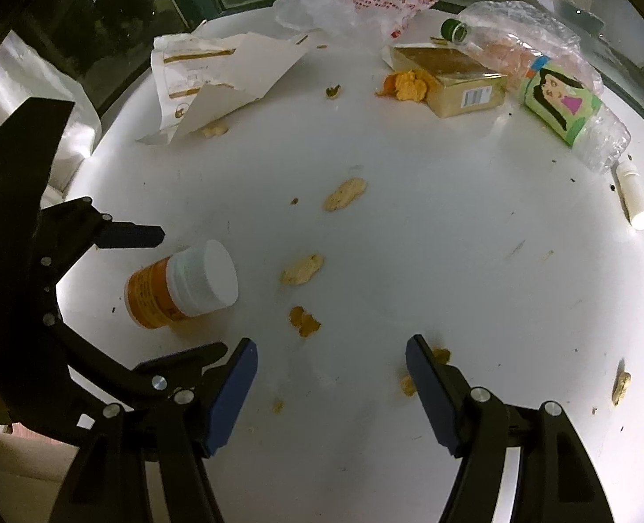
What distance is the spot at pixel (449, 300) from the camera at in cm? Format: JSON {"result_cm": 13.8}
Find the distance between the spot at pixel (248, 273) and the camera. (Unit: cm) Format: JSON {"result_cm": 16.8}
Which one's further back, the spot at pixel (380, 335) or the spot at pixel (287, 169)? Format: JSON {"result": "spot at pixel (287, 169)"}
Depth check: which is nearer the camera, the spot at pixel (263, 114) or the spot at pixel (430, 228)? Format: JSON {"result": "spot at pixel (430, 228)"}
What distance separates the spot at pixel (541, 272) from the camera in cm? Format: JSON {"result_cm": 13.1}
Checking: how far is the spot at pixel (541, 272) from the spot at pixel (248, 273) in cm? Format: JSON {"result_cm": 18.9}
